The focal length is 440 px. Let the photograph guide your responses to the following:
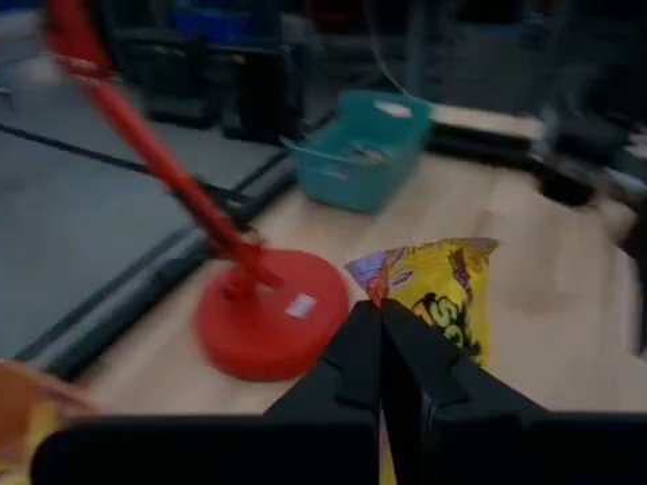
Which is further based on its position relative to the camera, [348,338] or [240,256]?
[240,256]

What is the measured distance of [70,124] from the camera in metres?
3.000

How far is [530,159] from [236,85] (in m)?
2.113

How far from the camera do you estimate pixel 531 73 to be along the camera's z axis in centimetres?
312.4

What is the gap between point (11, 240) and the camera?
78.15 inches

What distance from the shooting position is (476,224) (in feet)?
1.697

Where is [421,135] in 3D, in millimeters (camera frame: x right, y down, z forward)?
(129, -141, 574)

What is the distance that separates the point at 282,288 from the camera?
0.408 meters

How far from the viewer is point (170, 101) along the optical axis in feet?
9.432

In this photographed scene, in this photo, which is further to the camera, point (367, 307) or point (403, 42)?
point (403, 42)

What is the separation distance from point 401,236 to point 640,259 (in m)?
0.300

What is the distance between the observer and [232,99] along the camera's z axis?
2.510 meters

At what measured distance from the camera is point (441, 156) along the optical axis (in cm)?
65.1

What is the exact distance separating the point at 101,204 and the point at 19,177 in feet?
2.216

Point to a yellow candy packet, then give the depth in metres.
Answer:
[436, 284], 0.129 metres

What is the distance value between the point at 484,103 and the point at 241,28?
5.420 ft

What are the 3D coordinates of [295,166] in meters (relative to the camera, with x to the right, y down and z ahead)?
(-0.035, -0.097, 0.556)

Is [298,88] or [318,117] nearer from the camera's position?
[298,88]
